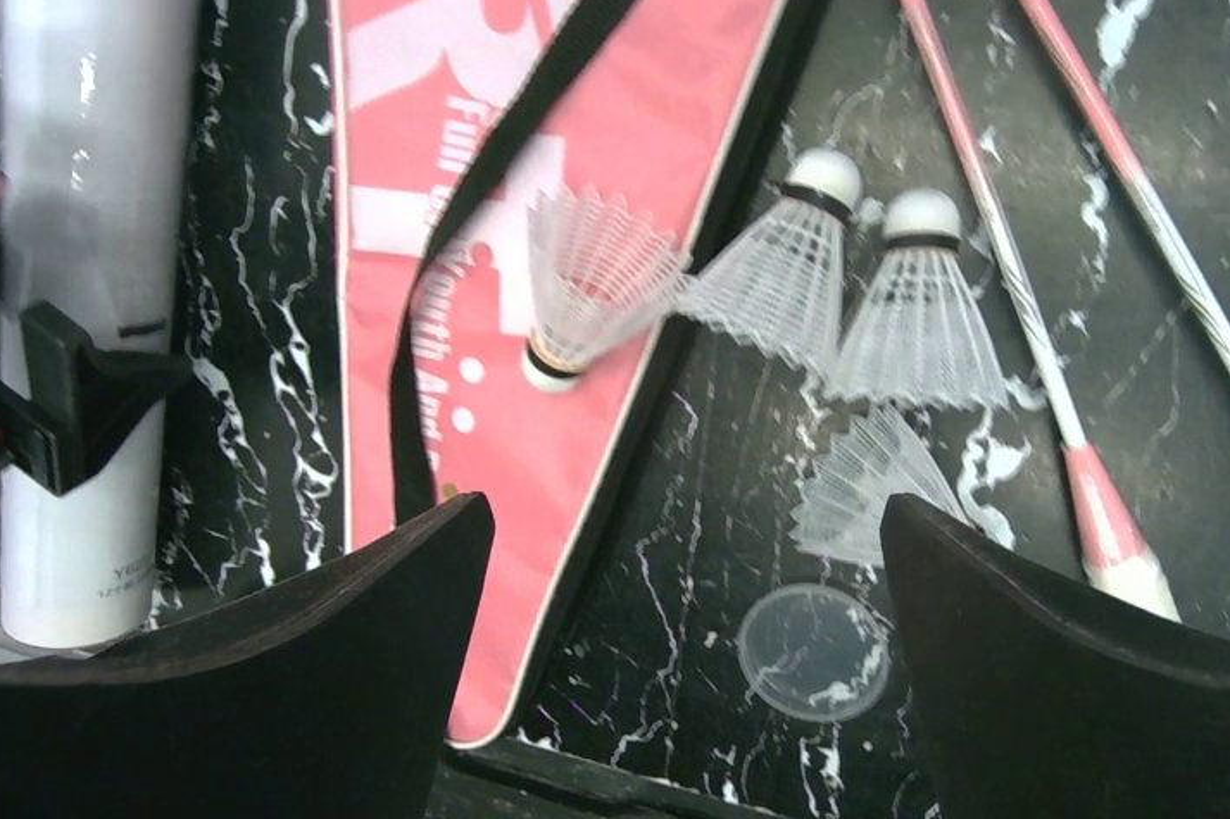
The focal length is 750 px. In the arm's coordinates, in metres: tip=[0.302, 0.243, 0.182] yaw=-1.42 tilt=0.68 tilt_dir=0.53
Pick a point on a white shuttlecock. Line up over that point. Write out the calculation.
White shuttlecock: at (918, 354)
Going straight down, the gripper lands at: (805, 369)
Gap right in the picture: about 0.043 m
Gap up in the picture: about 0.016 m
Picture right, in the arm's axes = (cos(yaw), sin(yaw)) = (cos(-1.42), sin(-1.42)) = (0.150, -0.989)
Picture up, in the arm's axes = (-sin(yaw), cos(yaw)) = (0.989, 0.150)
Move = gap right * picture right + gap up * picture up = 0.043 * (0.150, -0.989) + 0.016 * (0.989, 0.150) = (0.022, -0.040) m
Target = tip + move = (0.302, 0.243) + (0.022, -0.040) = (0.324, 0.203) m
Length of the move = sqrt(0.022^2 + (-0.040)^2) = 0.046 m
Lined up before the move (within 0.02 m)? 0.046 >= 0.02, so no
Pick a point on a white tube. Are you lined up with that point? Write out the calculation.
White tube: at (95, 43)
Going straight down, the gripper lands at: (805, 369)
Gap right in the picture: about -0.295 m
Gap up in the picture: about 0.130 m
Picture right, in the arm's axes = (cos(yaw), sin(yaw)) = (cos(-1.42), sin(-1.42)) = (0.150, -0.989)
Picture up, in the arm's axes = (-sin(yaw), cos(yaw)) = (0.989, 0.150)
Move = gap right * picture right + gap up * picture up = -0.295 * (0.150, -0.989) + 0.130 * (0.989, 0.150) = (0.084, 0.311) m
Target = tip + move = (0.302, 0.243) + (0.084, 0.311) = (0.386, 0.554) m
Length of the move = sqrt(0.084^2 + 0.311^2) = 0.322 m
Lined up (within 0.02 m)? 0.322 >= 0.02, so no
